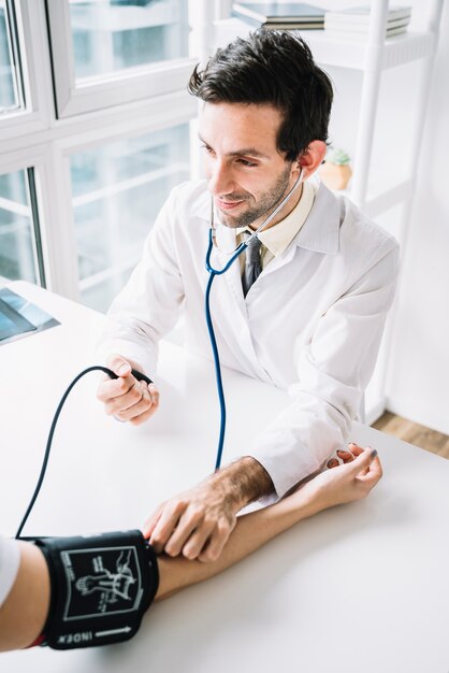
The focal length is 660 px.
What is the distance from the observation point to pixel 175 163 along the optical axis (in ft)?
7.95

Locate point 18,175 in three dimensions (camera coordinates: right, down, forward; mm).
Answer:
(-545, -426, 1758)

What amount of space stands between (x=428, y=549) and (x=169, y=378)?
0.60 meters

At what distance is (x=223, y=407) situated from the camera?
3.68ft

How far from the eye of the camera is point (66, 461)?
108 centimetres

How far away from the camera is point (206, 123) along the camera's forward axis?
1.21 m

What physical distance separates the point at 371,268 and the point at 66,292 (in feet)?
3.33

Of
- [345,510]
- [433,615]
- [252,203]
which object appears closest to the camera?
[433,615]

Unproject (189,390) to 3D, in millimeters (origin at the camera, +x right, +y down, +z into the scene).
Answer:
(-67, 105, 1278)

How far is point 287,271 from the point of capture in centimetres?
132

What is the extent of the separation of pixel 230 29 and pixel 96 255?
88cm

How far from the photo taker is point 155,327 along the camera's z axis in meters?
1.41

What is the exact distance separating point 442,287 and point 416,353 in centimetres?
27

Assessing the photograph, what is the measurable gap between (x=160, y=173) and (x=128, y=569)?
6.13ft

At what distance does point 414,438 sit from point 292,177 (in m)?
1.40

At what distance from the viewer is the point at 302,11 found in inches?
78.2

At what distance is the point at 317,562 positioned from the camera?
0.90m

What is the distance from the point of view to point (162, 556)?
34.6 inches

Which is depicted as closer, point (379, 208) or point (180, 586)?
point (180, 586)

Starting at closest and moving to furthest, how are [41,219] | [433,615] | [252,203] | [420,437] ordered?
[433,615] → [252,203] → [41,219] → [420,437]

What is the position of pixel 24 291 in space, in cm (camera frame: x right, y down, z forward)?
(-49, -11, 163)

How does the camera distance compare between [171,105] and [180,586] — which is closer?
[180,586]

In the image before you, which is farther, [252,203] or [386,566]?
[252,203]
